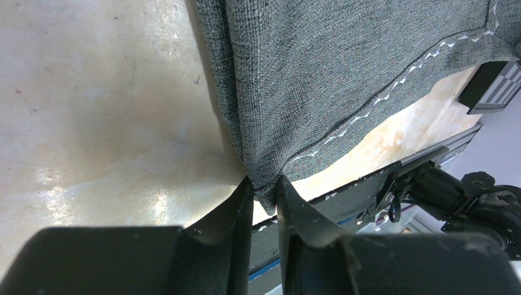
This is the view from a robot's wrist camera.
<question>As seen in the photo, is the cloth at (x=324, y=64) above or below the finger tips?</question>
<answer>In the photo, the cloth at (x=324, y=64) is above the finger tips.</answer>
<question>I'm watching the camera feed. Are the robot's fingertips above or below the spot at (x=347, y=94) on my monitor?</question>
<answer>The robot's fingertips appear below the spot at (x=347, y=94) in the photo.</answer>
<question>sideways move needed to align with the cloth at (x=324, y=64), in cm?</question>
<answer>Centering the tool tip on the cloth calls for a sideways translation of 2.8 centimeters right.</answer>
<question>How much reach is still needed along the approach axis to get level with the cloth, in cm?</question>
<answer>Projected onto the approach axis, the distance from the fingertips to the cloth comes to 3.0 centimeters.</answer>
